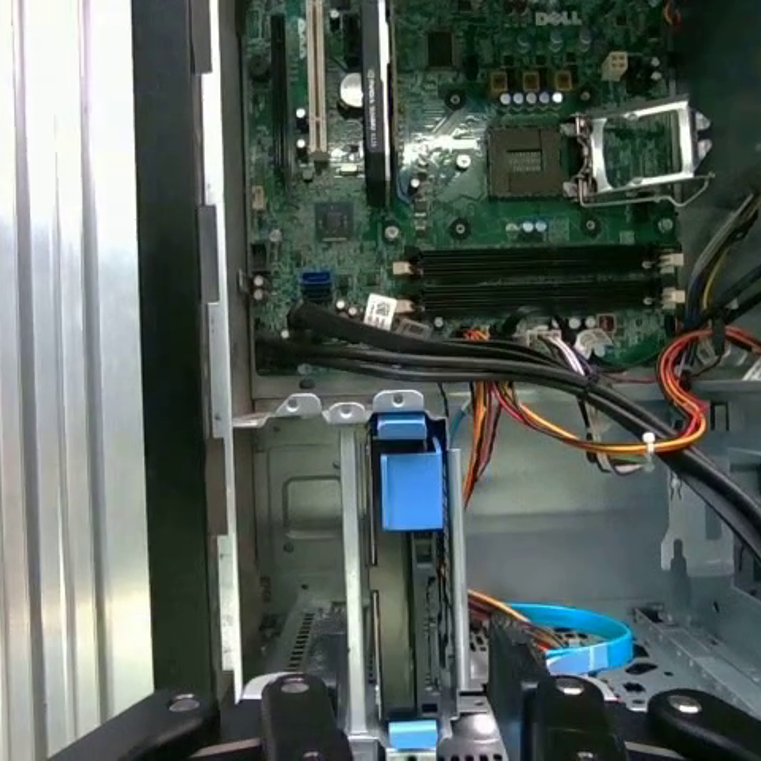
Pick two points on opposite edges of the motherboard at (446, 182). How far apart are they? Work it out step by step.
True size ~ 22.0 cm
Edge pixels: (248, 182), (646, 182)
Apparent size = 646 - 248 = 398 px
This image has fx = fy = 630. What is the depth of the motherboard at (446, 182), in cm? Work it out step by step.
Distance = focal length * true size / apparent size = 630 * 22.0 / 398 = 34.8 cm
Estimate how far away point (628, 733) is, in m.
0.10
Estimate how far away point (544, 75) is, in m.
0.35
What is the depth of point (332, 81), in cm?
35.2
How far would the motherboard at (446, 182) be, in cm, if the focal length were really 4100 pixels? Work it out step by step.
Distance = focal length * true size / apparent size = 4100 * 22.0 / 398 = 226.6 cm
